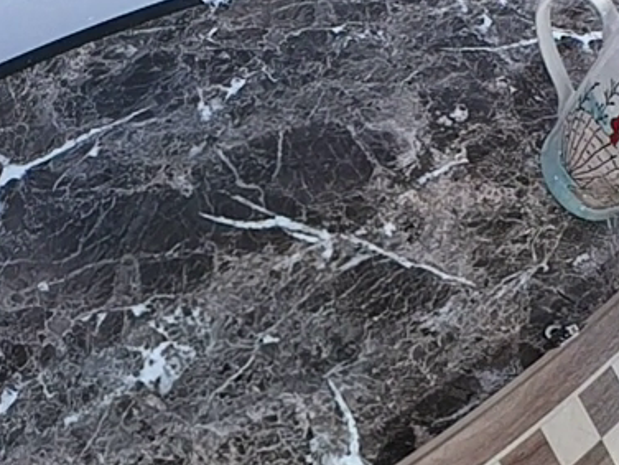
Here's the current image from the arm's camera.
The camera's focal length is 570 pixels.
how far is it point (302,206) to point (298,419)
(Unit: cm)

Estimated: 13 cm.

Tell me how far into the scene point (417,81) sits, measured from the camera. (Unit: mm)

I'd say 396 mm.

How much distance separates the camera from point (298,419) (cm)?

29 cm or so.

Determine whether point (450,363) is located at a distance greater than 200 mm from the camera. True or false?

True.

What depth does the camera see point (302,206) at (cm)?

Around 35 cm.

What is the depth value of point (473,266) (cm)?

I'd say 34 cm.

